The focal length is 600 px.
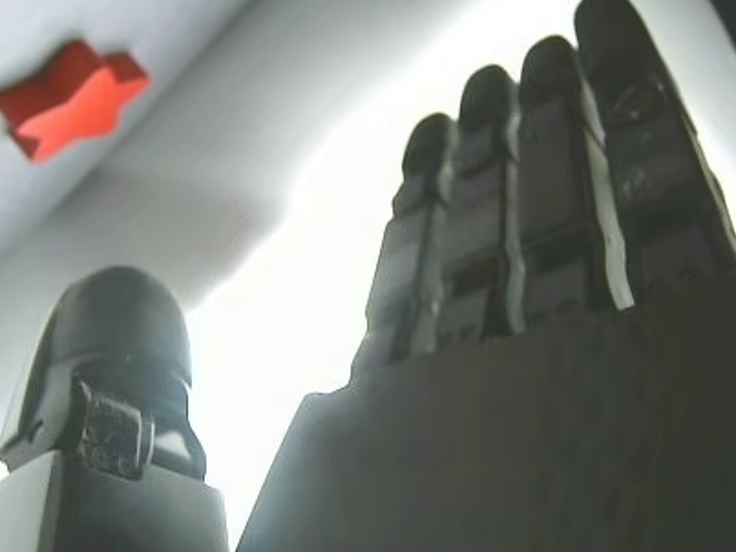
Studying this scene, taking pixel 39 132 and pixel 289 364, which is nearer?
pixel 39 132

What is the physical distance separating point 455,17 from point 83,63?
16.5 centimetres

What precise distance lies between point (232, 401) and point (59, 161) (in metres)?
0.164

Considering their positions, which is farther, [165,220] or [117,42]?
[165,220]

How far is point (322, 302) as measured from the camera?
351 mm

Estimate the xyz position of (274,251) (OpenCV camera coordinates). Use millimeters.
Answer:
(-53, -14, 350)

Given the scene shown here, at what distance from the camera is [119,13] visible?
9.48 inches

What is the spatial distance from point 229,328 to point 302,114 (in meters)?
0.134

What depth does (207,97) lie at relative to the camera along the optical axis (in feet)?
1.094

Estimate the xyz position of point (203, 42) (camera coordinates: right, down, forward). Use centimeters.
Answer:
(-8.4, -11.9, 31.3)

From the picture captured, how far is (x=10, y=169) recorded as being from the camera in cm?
29.7

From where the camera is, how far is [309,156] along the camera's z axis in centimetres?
32.7

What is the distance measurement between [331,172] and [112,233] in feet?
0.471

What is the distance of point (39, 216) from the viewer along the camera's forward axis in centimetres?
37.5

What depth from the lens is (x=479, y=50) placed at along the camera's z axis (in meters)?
0.287

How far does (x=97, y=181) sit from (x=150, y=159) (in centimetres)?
3.9

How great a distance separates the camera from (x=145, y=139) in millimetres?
354

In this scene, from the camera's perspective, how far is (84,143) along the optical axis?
327 millimetres

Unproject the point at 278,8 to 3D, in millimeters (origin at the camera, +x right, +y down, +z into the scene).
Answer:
(-45, -137, 307)

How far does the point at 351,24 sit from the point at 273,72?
4.9 cm
